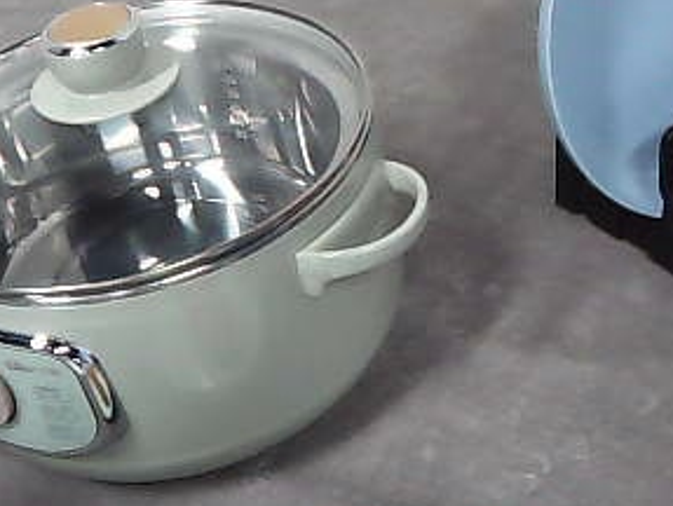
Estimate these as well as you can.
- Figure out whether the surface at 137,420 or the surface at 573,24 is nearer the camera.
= surface at 137,420
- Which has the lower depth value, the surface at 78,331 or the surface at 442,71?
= surface at 78,331
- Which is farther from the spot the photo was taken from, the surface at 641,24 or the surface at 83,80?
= surface at 641,24
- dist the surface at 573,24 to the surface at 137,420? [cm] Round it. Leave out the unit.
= 29
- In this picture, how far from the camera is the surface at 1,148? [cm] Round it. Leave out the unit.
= 56
